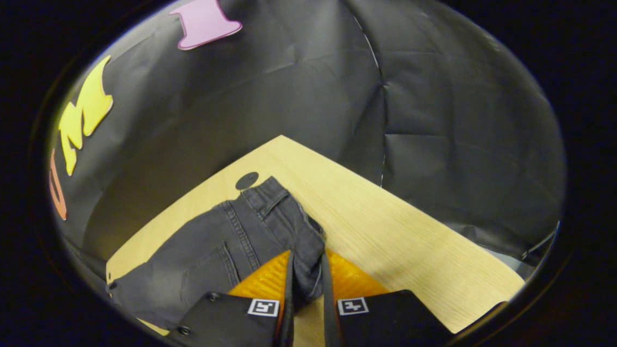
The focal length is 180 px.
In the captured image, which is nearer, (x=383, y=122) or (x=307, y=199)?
(x=307, y=199)

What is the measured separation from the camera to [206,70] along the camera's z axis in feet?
0.880

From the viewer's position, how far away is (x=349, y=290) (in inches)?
2.87

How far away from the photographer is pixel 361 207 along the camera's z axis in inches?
6.96

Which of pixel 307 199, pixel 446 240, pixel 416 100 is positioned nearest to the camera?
pixel 446 240

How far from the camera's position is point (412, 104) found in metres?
0.467

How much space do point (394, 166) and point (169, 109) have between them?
796mm

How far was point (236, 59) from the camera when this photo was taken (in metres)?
0.292

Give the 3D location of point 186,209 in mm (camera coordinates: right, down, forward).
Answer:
(-276, 89, 312)

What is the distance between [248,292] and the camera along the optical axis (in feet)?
0.234

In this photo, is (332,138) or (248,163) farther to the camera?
(332,138)

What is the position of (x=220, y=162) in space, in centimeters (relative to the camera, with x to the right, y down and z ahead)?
(-22.9, -3.4, 40.9)

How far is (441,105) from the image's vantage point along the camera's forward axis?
0.397m

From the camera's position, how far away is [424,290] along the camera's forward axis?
0.080m

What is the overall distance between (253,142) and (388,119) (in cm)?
47.7

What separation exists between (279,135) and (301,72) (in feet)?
0.669

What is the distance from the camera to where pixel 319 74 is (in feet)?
1.312

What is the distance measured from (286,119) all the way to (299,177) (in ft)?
0.812

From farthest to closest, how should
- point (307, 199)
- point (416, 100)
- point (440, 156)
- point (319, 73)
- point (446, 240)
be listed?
point (440, 156) → point (416, 100) → point (319, 73) → point (307, 199) → point (446, 240)

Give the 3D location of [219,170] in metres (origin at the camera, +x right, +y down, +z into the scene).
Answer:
(-0.236, -0.011, 0.420)

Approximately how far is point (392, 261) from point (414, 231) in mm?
38

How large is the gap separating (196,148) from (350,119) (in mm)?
431

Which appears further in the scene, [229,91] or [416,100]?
[416,100]
